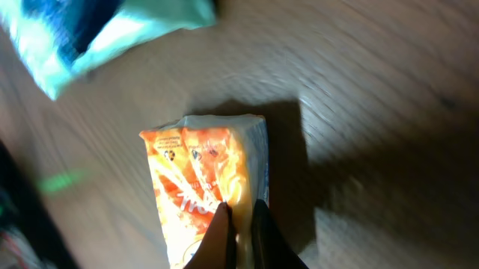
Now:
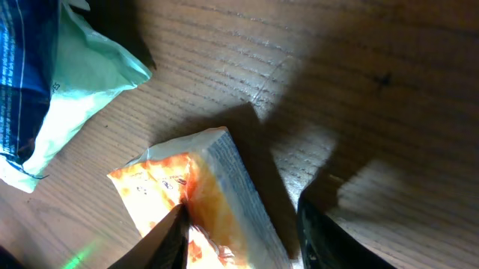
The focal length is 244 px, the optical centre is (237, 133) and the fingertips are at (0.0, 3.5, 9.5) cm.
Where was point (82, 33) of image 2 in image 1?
out of view
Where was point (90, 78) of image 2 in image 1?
[160, 2]
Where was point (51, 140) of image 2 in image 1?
[93, 53]
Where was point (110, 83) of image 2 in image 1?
[174, 15]
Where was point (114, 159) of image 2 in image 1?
[142, 96]
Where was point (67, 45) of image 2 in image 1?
out of view
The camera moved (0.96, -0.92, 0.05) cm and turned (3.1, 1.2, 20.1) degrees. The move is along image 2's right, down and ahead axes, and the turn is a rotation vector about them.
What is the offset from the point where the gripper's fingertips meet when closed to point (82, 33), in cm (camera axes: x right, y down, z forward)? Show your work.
Same point in image 1: out of view, so can't triangulate
Estimated depth ~ 8.7 cm
Right of the camera = (x - centre x) * depth / focal length = (82 - 237) * 8.7 / 244 = -5.5 cm
Down from the camera = (y - centre y) * depth / focal length = (33 - 133) * 8.7 / 244 = -3.6 cm
From the fingertips = (right, down, depth) - fingertips = (-5.5, -3.6, 8.7) - (0.0, 3.5, 9.5) = (-5.5, -7.1, -0.8) cm
Between the fingers? no
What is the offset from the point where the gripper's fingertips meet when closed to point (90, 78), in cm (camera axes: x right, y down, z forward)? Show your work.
Same point in image 1: (160, 2)
Lens distortion: small
Without the rotation = (160, 2) rotated by (-3.1, -1.2, -20.1) degrees = (119, 52)
Disparity in x = 119 - 90 = 29 px
Pixels from centre = 119 - 237 = -118 px
Depth = (focal length * move right - pixels from centre * move ahead) / disparity = (244 * 0.96 - (-118) * 0.05) / 29 = (234.24 - (-5.9)) / 29 = 240.14 / 29 = 8.3 cm
Right of the camera = (x - centre x) * depth / focal length = (90 - 237) * 8.3 / 244 = -5.0 cm
Down from the camera = (y - centre y) * depth / focal length = (78 - 133) * 8.3 / 244 = -1.9 cm
From the fingertips = (right, down, depth) - fingertips = (-5.0, -1.9, 8.3) - (0.0, 3.5, 9.5) = (-5.0, -5.4, -1.2) cm
Between the fingers? no
